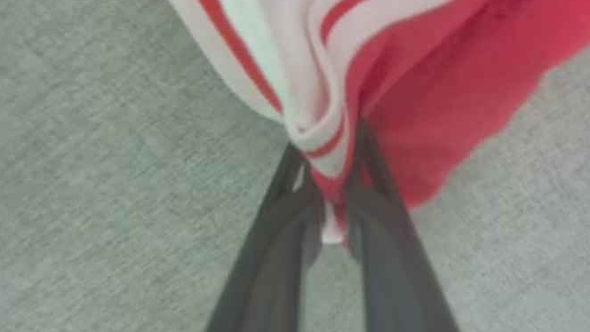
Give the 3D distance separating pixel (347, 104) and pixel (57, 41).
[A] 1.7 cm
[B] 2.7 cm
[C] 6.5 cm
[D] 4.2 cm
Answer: C
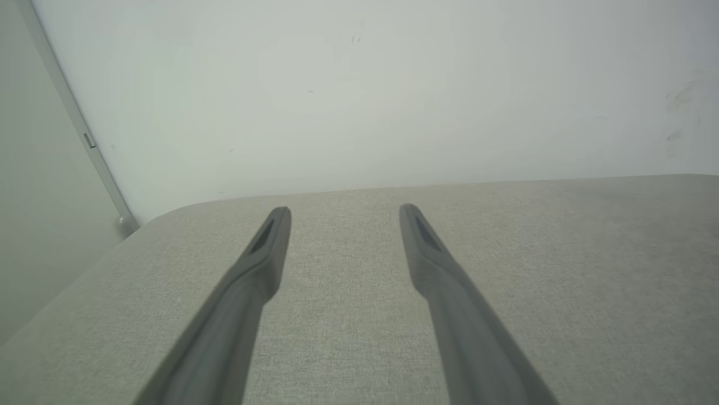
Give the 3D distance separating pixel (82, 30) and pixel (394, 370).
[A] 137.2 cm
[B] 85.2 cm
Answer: B
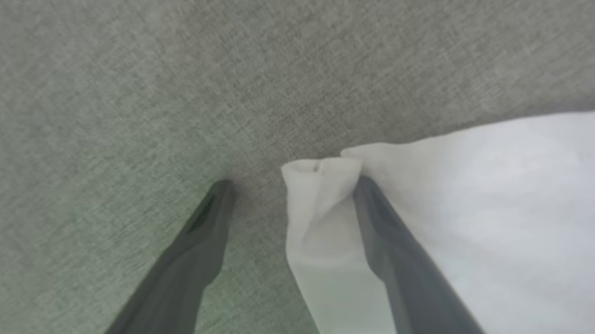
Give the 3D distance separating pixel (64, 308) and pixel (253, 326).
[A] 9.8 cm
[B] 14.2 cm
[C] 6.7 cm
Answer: C
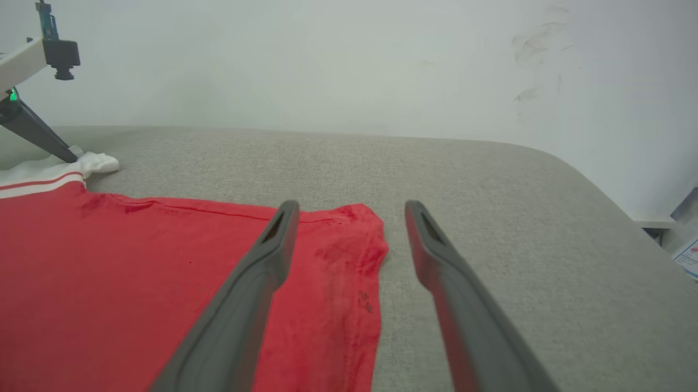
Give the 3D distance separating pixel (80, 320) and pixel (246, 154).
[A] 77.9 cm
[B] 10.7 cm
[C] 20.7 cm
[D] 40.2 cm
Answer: C
